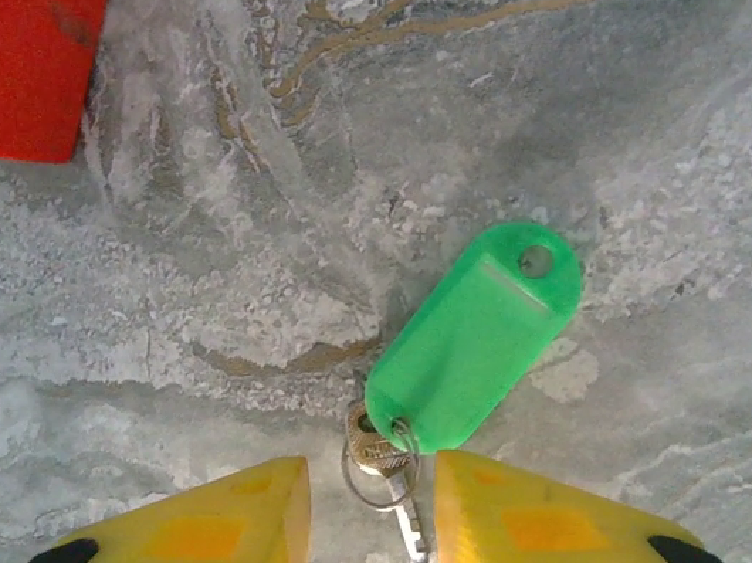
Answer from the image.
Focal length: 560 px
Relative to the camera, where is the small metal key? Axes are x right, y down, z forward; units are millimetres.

(3, 36, 109)

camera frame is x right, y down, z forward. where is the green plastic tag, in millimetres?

(20, 11, 99)

